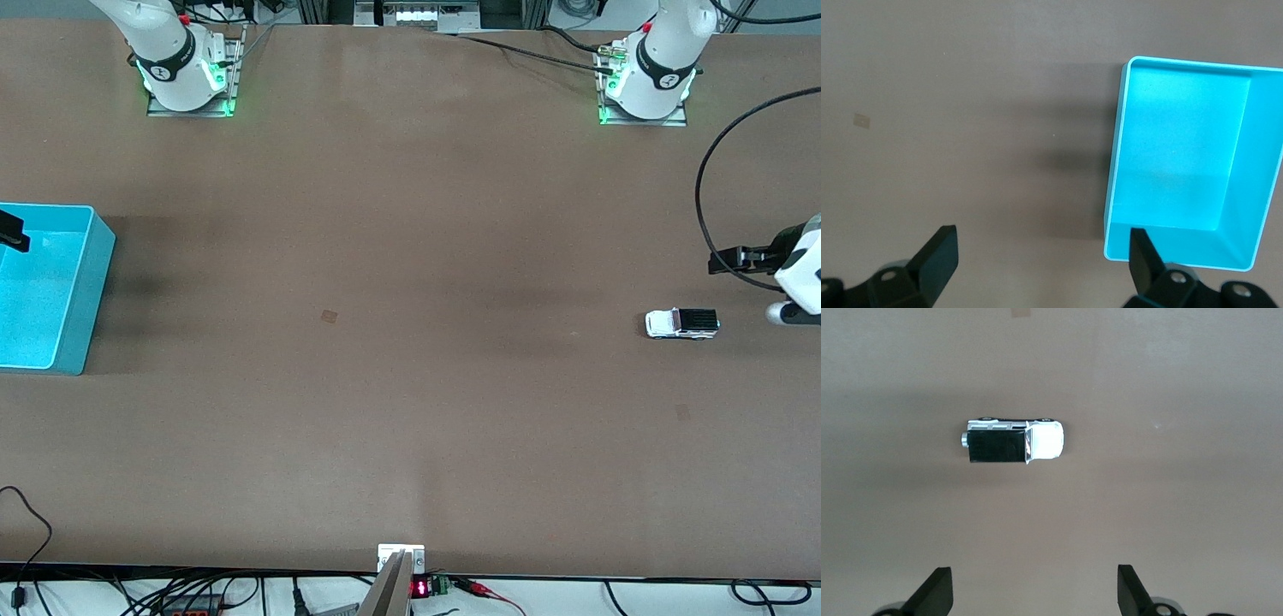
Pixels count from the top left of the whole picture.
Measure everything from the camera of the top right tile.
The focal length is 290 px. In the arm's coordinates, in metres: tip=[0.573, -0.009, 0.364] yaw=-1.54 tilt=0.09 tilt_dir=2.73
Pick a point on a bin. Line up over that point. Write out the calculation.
Bin: pixel (1268, 174)
Going straight down, the gripper lands at: (1065, 122)
Offset right in the image ≈ 0.307 m
Offset up in the image ≈ -0.064 m
Image right, in the arm's axes = (cos(yaw), sin(yaw)) = (cos(-1.54), sin(-1.54)) = (0.031, -1.000)
Image up, in the arm's axes = (-sin(yaw), cos(yaw)) = (1.000, 0.031)
Move = offset right × image right + offset up × image up = 0.307 × (0.031, -1.000) + (-0.064) × (1.000, 0.031) = (-0.054, -0.309) m
New position = tip + move = (0.573, -0.009) + (-0.054, -0.309) = (0.519, -0.318) m
Length of the move = √((-0.054)² + (-0.309)²) = 0.314 m
Lined up before moving (within 0.02 m)? 0.314 ≥ 0.02, so no
